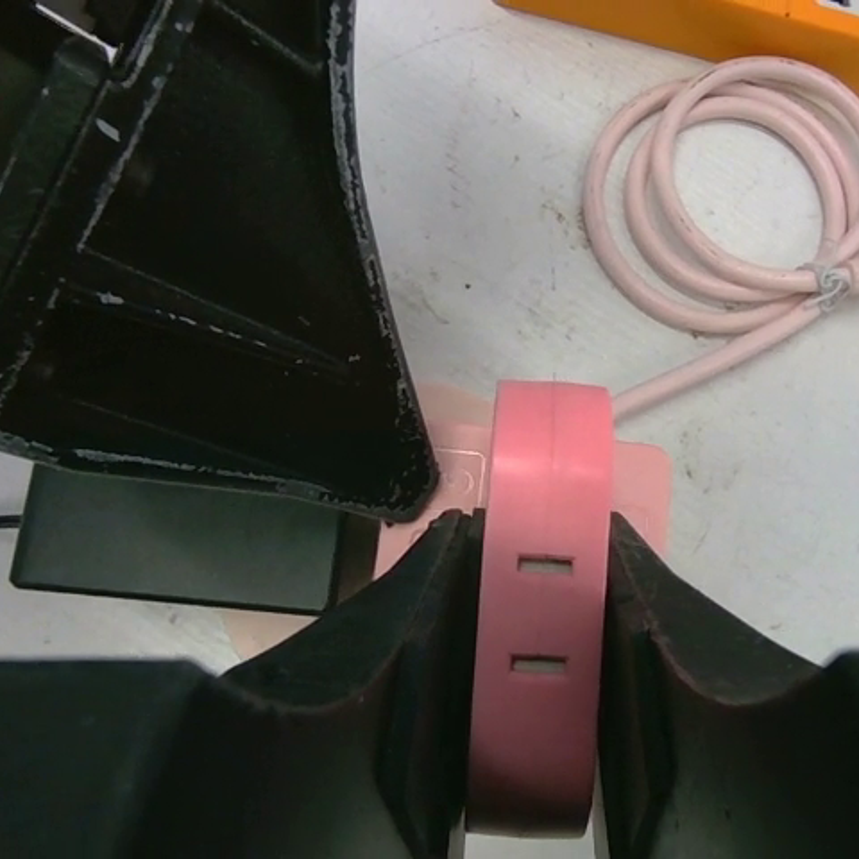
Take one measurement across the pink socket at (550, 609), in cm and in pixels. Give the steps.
Actual size ≈ 1.6 cm
Edges: (480, 605), (603, 613)
Size in the image = √((603 - 480)² + (613 - 605)²) = 123 px
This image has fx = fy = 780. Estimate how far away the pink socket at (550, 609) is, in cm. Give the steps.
Depth = focal length × actual size / size in the image = 780 × 1.6 / 123 = 10.1 cm
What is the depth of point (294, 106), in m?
0.104
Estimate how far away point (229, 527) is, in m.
0.176
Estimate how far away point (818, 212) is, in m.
0.276
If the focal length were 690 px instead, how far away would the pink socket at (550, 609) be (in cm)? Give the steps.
Depth = focal length × actual size / size in the image = 690 × 1.6 / 123 = 9.0 cm
